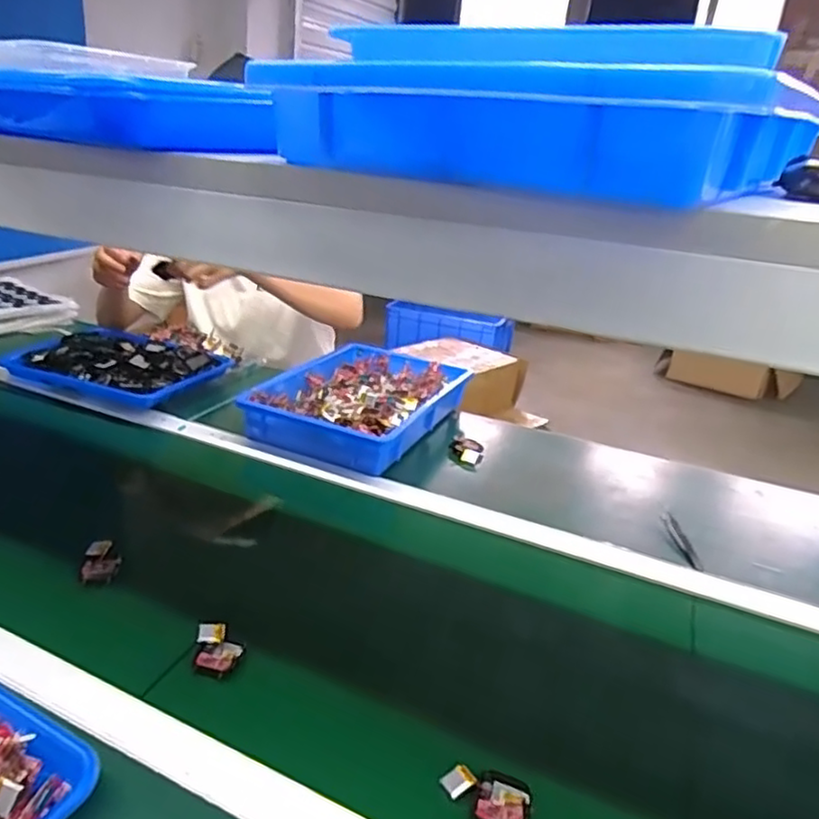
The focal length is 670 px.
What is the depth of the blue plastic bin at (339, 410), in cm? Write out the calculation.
Edge pixels: (236, 404), (471, 373)
Physical span: about 37.5 cm
Span in pixels = sqrt((471 - 236)^2 + (404 - 373)^2) = 237 px
Depth = focal length * physical span / span in pixels = 670 * 37.5 / 237 = 106.0 cm
